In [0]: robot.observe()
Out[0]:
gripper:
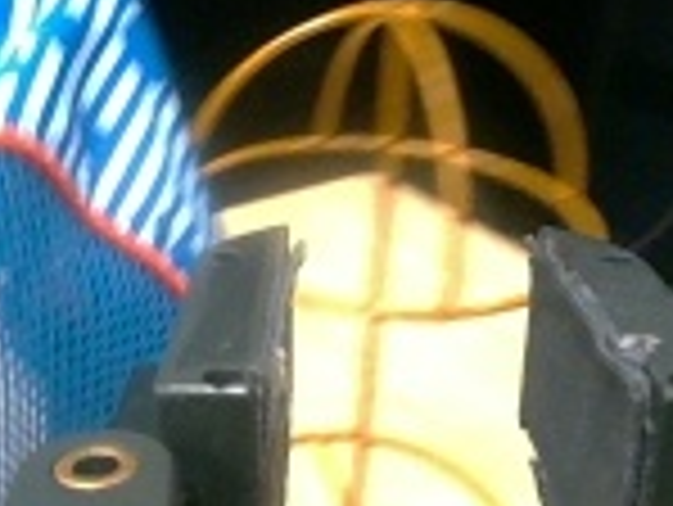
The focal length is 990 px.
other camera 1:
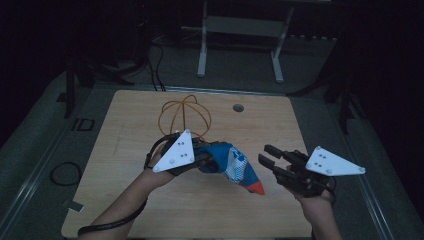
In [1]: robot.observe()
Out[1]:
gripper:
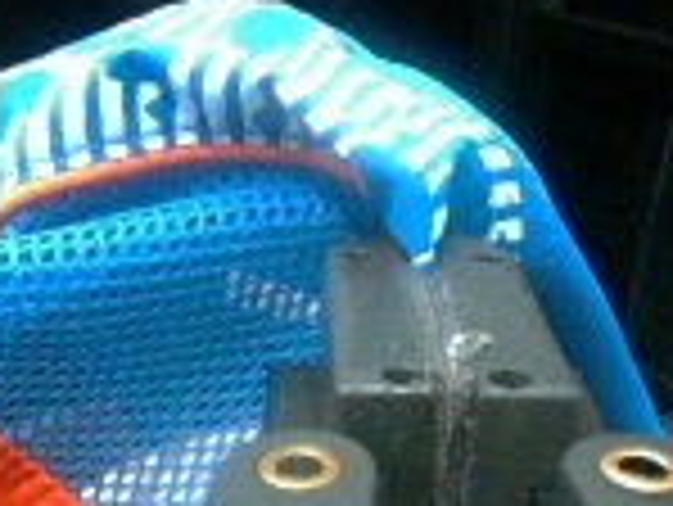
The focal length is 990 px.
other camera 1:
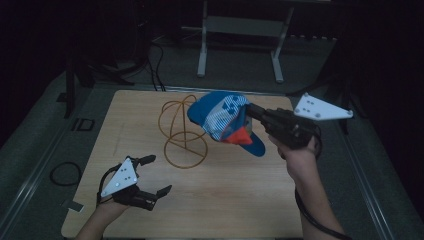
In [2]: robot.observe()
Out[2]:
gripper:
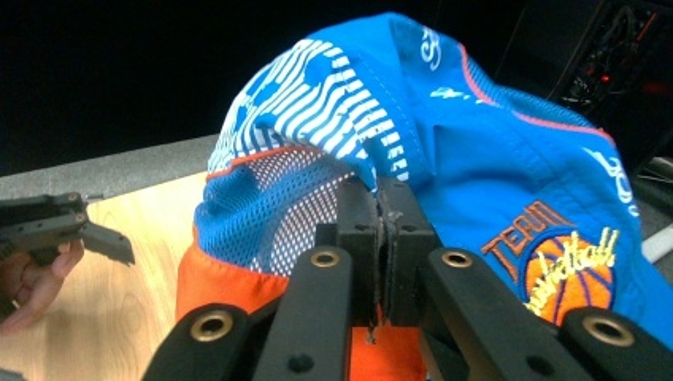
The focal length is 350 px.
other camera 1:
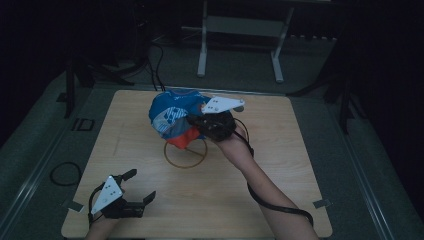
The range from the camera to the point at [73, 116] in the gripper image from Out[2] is 108.1 cm.
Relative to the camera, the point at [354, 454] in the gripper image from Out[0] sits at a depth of 52.5 cm.
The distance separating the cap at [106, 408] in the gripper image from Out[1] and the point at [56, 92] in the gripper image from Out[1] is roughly 4.5 cm.
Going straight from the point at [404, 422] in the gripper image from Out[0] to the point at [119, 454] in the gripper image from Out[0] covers 49.6 cm.
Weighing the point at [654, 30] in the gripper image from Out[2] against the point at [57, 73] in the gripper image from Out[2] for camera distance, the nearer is the point at [57, 73] in the gripper image from Out[2].
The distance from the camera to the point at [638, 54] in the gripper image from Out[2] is 149.8 cm.
